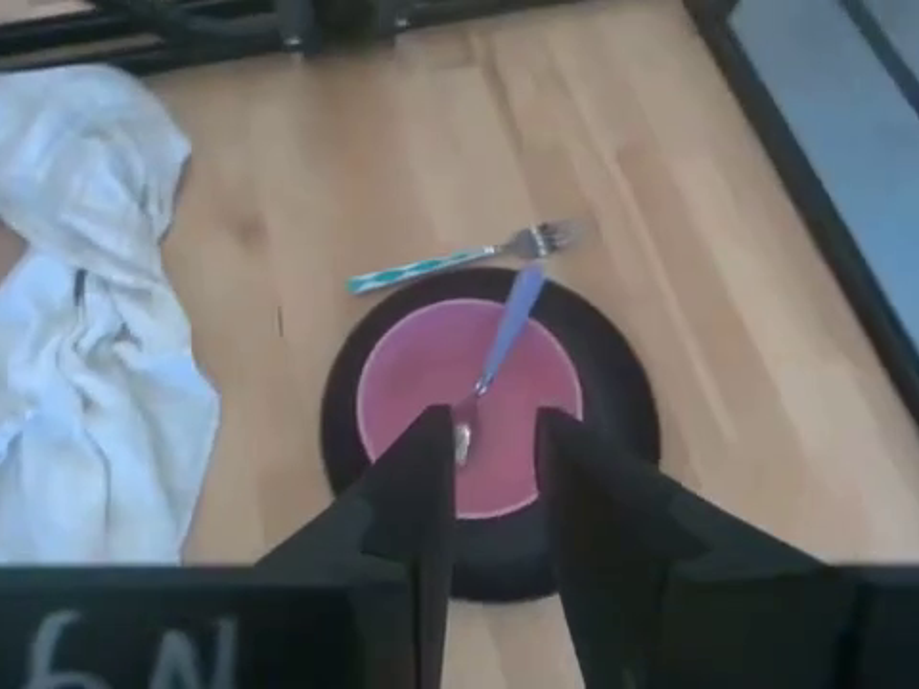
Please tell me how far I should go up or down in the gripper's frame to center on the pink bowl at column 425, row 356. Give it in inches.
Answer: Down: 4.6 inches.
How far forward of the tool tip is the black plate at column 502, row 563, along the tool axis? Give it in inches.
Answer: 9.9 inches.
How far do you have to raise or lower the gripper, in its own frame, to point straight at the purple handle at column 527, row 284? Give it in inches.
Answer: Down: 2.2 inches.
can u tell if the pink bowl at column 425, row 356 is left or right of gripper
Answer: Left.
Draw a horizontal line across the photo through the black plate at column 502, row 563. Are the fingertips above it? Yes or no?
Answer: Yes.
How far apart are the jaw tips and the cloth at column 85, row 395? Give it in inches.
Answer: 17.6 inches.
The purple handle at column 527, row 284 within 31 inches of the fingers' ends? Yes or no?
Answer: Yes.
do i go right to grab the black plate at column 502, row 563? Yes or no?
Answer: Yes.
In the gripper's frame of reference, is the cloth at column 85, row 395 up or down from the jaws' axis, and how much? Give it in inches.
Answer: Down: 5.6 inches.
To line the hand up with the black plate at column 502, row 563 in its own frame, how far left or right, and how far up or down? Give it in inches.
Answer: Right: 1.3 inches, down: 9.3 inches.
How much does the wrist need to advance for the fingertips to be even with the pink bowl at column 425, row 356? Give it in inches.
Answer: 13.3 inches.
